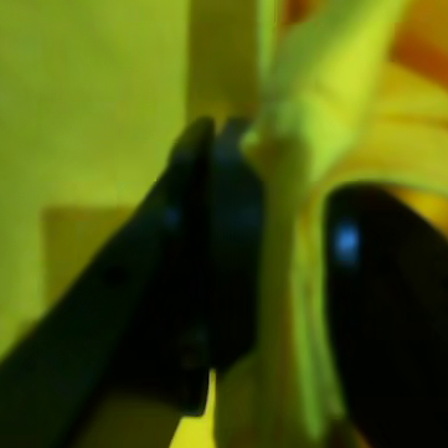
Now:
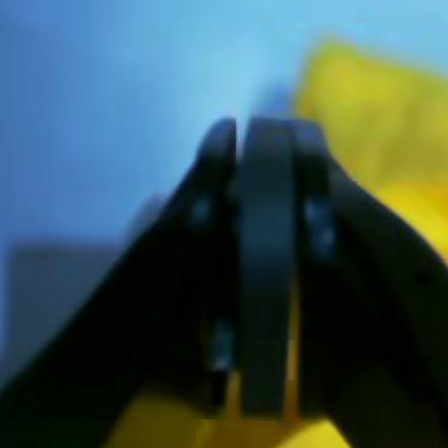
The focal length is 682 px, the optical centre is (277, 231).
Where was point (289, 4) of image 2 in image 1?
out of view
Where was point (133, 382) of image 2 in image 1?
on the gripper
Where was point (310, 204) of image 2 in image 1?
on the gripper
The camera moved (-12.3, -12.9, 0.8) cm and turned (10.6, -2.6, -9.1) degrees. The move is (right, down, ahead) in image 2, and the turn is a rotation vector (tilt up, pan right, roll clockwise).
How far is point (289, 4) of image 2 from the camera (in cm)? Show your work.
Same point in image 1: out of view, so can't triangulate
Depth ≈ 20.4 cm
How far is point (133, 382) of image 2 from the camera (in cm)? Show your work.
Same point in image 1: it moves with the camera, so can't triangulate
Depth ≈ 6.8 cm
